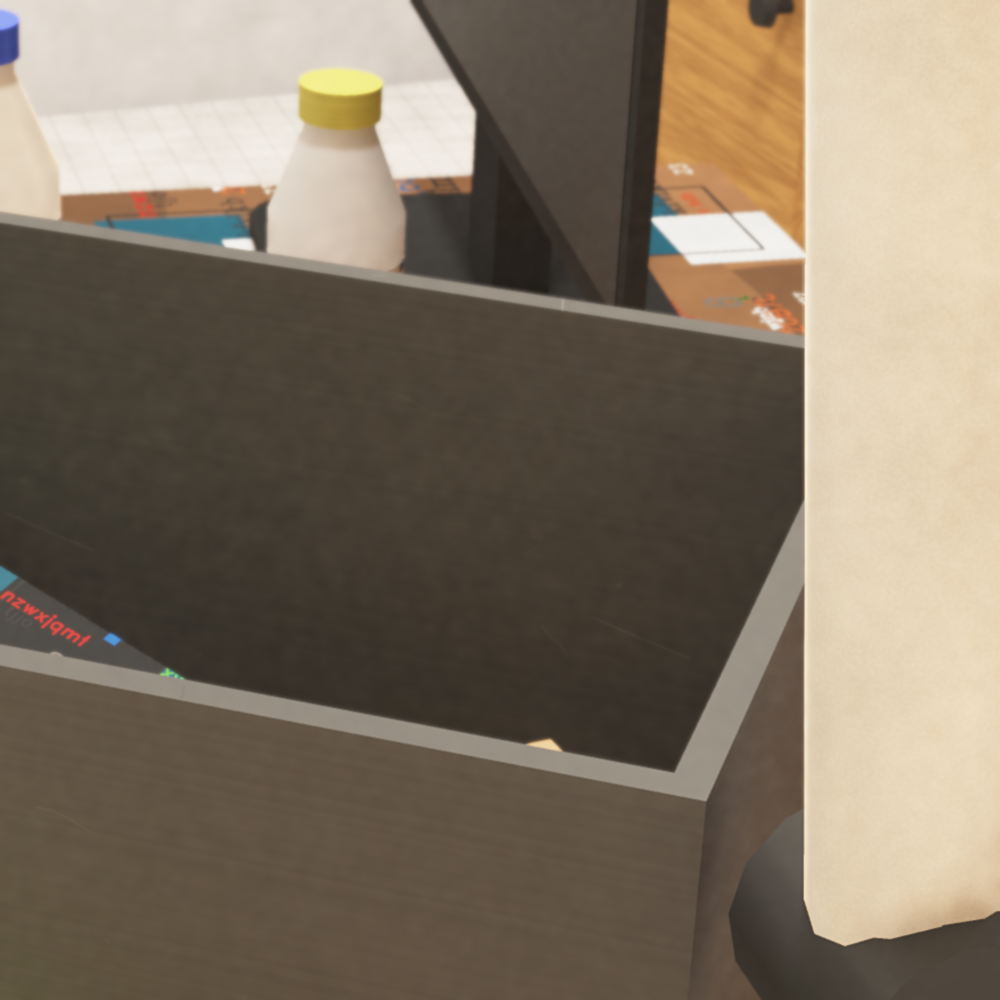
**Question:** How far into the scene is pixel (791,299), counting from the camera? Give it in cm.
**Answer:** 136.1 centimeters

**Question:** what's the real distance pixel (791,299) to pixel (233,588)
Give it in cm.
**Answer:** 48.2 centimeters

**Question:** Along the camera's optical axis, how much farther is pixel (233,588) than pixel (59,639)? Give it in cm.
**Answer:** 14.0 centimeters

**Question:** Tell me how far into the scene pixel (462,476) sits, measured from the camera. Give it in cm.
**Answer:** 90.6 centimeters

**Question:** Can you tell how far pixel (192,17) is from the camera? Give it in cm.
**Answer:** 343.7 centimeters

